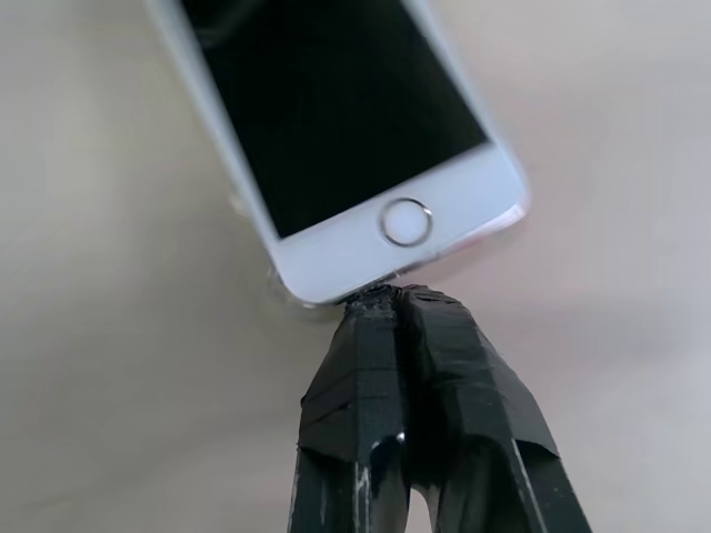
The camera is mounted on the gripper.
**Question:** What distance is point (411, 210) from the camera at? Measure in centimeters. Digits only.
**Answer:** 9.6

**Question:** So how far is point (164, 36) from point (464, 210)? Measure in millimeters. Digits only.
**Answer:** 83

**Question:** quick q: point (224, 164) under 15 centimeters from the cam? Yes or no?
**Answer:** yes

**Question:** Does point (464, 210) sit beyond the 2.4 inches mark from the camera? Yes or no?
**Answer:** yes

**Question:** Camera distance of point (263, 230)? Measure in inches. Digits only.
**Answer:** 3.7

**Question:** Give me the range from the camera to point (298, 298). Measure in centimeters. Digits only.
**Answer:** 9.5

